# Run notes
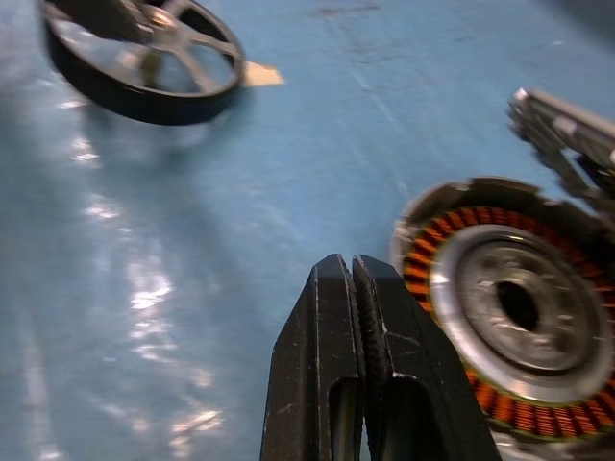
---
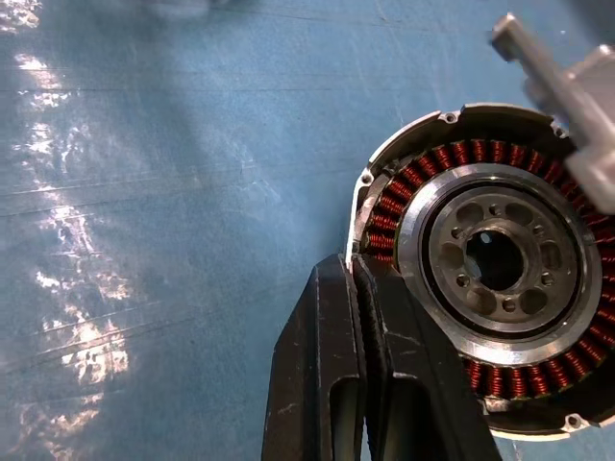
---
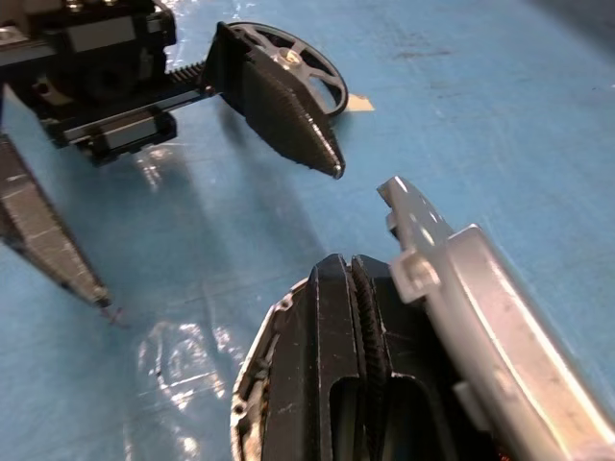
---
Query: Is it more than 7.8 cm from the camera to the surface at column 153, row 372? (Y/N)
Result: Y
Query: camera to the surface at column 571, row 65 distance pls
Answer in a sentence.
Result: From where the picture was taken, the surface at column 571, row 65 is about 33.9 cm away.
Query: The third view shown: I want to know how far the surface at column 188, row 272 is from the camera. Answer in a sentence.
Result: Looking through the camera, the surface at column 188, row 272 is about 15.7 cm away.
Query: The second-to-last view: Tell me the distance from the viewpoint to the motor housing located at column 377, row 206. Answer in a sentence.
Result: From the lens, the motor housing located at column 377, row 206 is about 11.6 cm away.
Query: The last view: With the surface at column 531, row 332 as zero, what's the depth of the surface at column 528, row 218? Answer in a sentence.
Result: The depth gap between the surface at column 531, row 332 and the farther surface at column 528, row 218 is 15.3 cm.
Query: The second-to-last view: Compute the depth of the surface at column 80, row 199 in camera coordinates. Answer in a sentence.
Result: The picture puts the surface at column 80, row 199 at a depth of 10.4 cm.
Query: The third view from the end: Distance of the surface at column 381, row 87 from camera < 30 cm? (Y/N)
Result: Y
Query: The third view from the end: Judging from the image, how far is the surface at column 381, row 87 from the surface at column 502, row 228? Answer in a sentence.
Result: The actual distance between the surface at column 381, row 87 and the surface at column 502, row 228 is close to 12.6 cm.
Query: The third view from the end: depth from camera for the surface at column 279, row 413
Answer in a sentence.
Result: The surface at column 279, row 413 has a depth from the camera of 5.7 cm.
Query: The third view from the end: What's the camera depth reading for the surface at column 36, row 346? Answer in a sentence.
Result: The range from the camera to the surface at column 36, row 346 is 11.8 cm.
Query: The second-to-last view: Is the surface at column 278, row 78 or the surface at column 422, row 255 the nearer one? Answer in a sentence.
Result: Comparing how far the surface at column 278, row 78 and the surface at column 422, row 255 are from the camera, the nearer is the surface at column 422, row 255.
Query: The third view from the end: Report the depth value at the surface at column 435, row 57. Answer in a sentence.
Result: Relative to the camera, the surface at column 435, row 57 sits at a depth of 25.9 cm.
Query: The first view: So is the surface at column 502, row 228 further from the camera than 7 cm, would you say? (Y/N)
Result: Y
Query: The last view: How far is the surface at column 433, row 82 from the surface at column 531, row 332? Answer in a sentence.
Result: The 3D distance between the surface at column 433, row 82 and the surface at column 531, row 332 comes to 26.7 cm.
